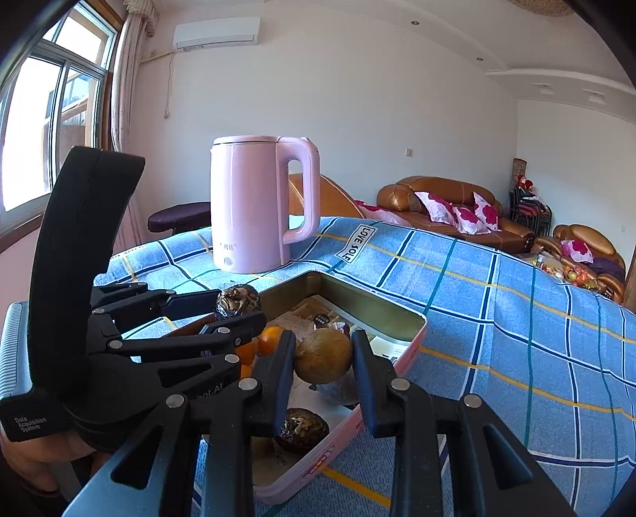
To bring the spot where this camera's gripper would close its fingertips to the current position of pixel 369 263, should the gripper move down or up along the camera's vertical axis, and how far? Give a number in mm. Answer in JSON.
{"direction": "up", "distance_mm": 53}

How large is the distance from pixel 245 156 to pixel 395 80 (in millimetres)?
2750

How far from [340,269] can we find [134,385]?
340 mm

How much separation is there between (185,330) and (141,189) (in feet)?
7.652

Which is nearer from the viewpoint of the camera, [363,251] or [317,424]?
[317,424]

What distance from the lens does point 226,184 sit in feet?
1.096

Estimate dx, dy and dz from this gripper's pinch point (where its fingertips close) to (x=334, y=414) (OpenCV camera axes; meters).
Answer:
(0.009, 0.072, 0.038)

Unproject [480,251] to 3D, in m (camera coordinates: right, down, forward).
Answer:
(0.267, -0.038, 0.345)

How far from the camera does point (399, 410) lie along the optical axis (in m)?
0.065

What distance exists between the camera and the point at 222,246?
370 mm

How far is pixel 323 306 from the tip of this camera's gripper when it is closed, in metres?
0.163

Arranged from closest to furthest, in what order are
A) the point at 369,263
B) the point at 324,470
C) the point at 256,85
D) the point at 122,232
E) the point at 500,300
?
the point at 324,470 → the point at 500,300 → the point at 369,263 → the point at 122,232 → the point at 256,85

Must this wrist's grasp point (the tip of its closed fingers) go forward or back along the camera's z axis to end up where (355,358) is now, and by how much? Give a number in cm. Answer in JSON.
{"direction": "back", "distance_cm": 2.8}

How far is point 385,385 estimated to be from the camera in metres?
0.076

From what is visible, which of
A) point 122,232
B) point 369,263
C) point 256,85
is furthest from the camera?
point 256,85

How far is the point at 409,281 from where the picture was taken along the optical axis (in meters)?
0.343

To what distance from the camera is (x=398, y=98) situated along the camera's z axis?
82.12 inches

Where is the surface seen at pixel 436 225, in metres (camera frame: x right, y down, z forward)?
(0.984, -0.414, 1.893)

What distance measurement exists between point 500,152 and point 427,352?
4250 mm

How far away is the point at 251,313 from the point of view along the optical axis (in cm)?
16.2

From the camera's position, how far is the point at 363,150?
2.259 metres

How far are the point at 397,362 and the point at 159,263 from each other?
0.402 m

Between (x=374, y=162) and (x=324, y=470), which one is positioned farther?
(x=374, y=162)

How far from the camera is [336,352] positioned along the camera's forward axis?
0.342 feet

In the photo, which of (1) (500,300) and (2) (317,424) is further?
(1) (500,300)

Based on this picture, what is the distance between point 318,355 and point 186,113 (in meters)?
2.410

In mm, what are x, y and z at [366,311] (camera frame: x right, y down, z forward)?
(50, 41, 262)
